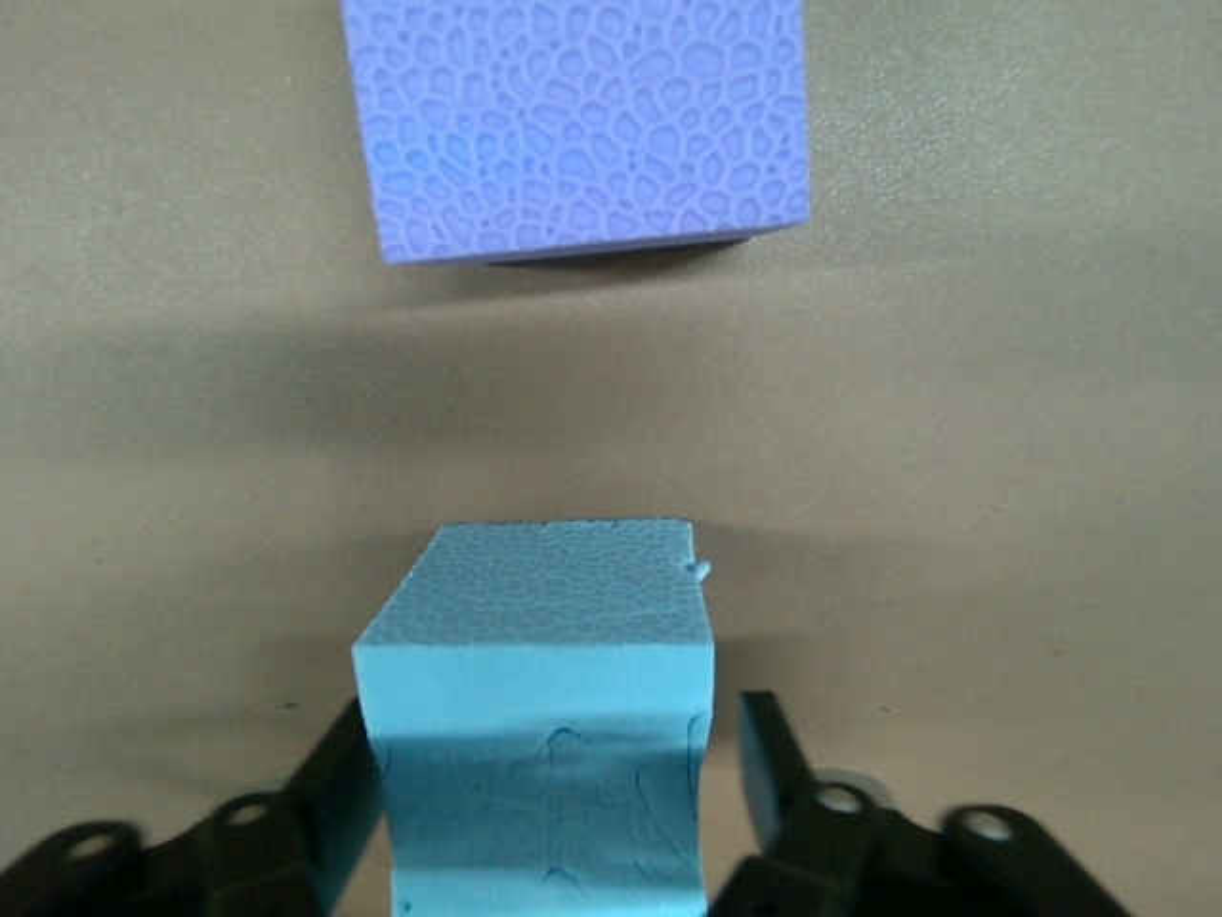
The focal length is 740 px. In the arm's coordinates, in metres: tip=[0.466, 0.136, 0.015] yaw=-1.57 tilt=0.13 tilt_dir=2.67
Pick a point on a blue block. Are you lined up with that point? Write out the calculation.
Blue block: at (535, 726)
Spot straight below the gripper: (567, 730)
Gap right in the image ≈ 0.000 m
Gap up in the image ≈ 0.027 m
Image right, in the arm's axes = (cos(yaw), sin(yaw)) = (cos(-1.57), sin(-1.57)) = (0.001, -1.000)
Image up, in the arm's axes = (-sin(yaw), cos(yaw)) = (1.000, 0.001)
Move = gap right × image right + gap up × image up = 0.000 × (0.001, -1.000) + 0.027 × (1.000, 0.001) = (0.027, 0.000) m
New position = tip + move = (0.466, 0.136) + (0.027, 0.000) = (0.493, 0.136) m
Length of the move = √(0.027² + 0.000²) = 0.027 m
Lined up (within 0.02 m)? 0.027 ≥ 0.02, so no
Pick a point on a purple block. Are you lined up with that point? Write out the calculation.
Purple block: at (575, 123)
Spot straight below the gripper: (567, 730)
Gap right in the image ≈ 0.009 m
Gap up in the image ≈ 0.116 m
Image right, in the arm's axes = (cos(yaw), sin(yaw)) = (cos(-1.57), sin(-1.57)) = (0.001, -1.000)
Image up, in the arm's axes = (-sin(yaw), cos(yaw)) = (1.000, 0.001)
Move = gap right × image right + gap up × image up = 0.009 × (0.001, -1.000) + 0.116 × (1.000, 0.001) = (0.116, -0.009) m
New position = tip + move = (0.466, 0.136) + (0.116, -0.009) = (0.582, 0.127) m
Length of the move = √(0.116² + (-0.009)²) = 0.116 m
Lined up (within 0.02 m)? 0.116 ≥ 0.02, so no
